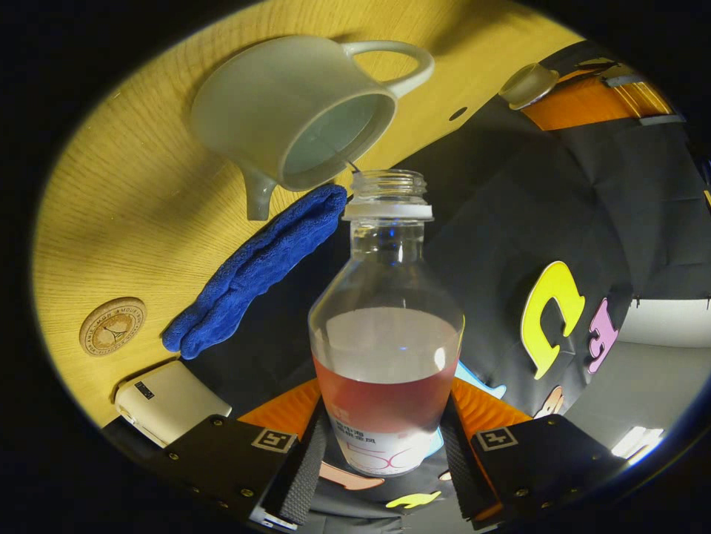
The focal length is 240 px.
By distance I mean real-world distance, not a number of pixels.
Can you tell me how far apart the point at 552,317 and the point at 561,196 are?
39.6cm

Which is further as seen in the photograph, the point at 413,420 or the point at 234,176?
the point at 234,176

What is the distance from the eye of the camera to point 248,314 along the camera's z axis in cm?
39.4

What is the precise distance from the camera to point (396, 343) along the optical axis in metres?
0.069

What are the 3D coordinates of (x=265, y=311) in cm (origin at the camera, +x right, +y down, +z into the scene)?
(-16.4, 8.8, 39.7)

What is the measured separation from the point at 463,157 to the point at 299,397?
62.0 cm

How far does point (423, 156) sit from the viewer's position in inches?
18.87

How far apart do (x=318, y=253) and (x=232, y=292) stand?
0.183 metres

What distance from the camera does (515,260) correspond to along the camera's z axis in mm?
470

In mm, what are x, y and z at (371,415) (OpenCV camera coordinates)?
(4, 64, 73)

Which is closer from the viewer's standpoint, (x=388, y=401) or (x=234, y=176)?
(x=388, y=401)

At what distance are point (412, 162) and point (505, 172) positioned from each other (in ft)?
0.846

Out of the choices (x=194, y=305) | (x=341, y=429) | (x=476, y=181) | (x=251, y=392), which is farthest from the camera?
(x=476, y=181)

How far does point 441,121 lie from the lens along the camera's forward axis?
34.2cm

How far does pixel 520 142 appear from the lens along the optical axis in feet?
1.406

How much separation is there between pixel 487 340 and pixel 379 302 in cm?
49.1

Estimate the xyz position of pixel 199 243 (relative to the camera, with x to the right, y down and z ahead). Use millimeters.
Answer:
(-155, -27, 194)

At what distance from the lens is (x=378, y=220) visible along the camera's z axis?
0.077 metres

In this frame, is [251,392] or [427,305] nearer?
[427,305]

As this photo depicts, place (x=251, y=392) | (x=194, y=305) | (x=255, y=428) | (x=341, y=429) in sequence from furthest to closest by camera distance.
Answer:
(x=251, y=392)
(x=194, y=305)
(x=341, y=429)
(x=255, y=428)

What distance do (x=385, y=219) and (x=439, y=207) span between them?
441mm

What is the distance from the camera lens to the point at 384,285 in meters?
0.078

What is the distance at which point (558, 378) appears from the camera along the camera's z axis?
48.4cm
